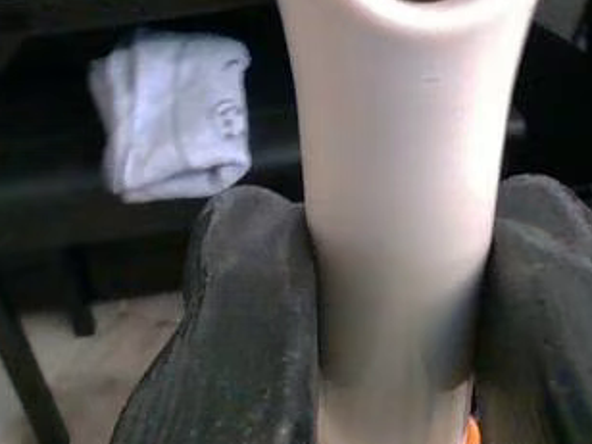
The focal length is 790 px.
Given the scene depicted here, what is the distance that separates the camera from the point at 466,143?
0.237 ft

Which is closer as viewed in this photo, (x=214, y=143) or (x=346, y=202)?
(x=346, y=202)

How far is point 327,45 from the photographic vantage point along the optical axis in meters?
0.067

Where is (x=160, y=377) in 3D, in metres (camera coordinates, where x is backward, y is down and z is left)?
(-0.067, 0.013, 0.011)

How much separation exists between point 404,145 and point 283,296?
1.8cm

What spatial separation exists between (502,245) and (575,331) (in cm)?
1.8

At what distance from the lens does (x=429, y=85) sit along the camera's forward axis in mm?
67

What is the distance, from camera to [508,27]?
66 millimetres

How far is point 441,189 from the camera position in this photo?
0.075m

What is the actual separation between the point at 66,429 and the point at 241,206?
1194 millimetres

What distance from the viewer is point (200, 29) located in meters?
0.967

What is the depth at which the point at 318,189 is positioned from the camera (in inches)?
3.16

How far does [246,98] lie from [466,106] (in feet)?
2.950

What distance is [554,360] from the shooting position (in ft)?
0.214

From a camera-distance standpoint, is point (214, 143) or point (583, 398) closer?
point (583, 398)

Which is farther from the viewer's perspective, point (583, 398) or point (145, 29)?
point (145, 29)

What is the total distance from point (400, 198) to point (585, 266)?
0.020 m

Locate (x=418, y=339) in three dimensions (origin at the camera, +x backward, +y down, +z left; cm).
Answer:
(-8.6, 1.3, -1.4)

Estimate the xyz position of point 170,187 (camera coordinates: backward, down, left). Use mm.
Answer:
(-849, -39, 135)

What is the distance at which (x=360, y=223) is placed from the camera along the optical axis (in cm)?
7.8

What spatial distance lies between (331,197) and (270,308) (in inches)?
0.54
